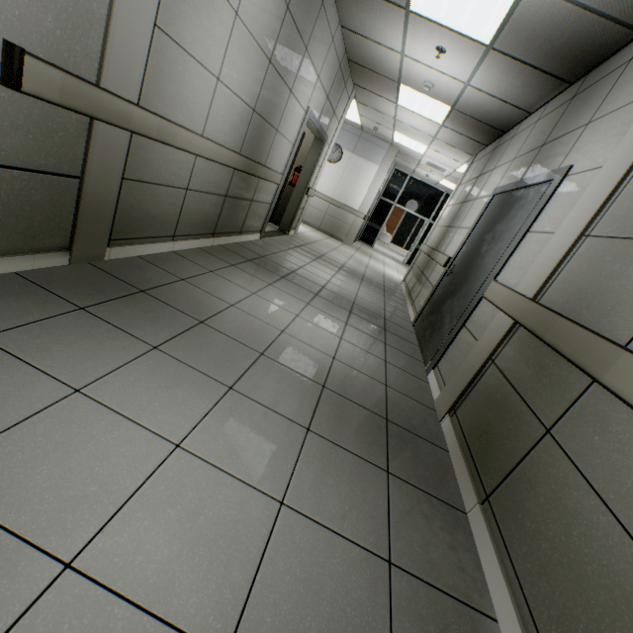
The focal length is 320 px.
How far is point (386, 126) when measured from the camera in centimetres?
813

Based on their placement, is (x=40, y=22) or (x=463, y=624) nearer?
(x=463, y=624)

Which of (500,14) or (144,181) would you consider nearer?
(144,181)

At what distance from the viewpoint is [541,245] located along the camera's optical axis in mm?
2432

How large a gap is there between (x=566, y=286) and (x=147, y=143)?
9.94 feet

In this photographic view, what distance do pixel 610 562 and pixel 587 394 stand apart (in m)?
0.65

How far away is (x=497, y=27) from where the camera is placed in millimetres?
3170

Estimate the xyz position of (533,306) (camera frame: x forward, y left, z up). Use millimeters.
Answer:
(2045, -1403, 67)

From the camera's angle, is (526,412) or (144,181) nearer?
(526,412)

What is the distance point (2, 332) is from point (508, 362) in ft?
9.22

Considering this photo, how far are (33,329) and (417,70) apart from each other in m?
5.68

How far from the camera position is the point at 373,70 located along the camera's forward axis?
5418 mm

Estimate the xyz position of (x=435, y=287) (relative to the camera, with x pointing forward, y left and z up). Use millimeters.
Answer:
(4703, -1771, 434)

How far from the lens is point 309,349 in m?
2.67

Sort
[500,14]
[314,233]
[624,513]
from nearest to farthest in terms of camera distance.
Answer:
[624,513] → [500,14] → [314,233]

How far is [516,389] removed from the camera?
1.89 meters

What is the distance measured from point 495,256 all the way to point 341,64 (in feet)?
14.7

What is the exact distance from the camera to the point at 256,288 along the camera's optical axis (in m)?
3.41

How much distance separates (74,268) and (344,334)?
2338 mm

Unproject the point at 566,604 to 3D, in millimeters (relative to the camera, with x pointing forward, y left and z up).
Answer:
(1093, -862, -995)

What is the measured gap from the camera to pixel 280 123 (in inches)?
168

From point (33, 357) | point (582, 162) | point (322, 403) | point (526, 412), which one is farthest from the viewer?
point (582, 162)

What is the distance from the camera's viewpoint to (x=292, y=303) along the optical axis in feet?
11.4
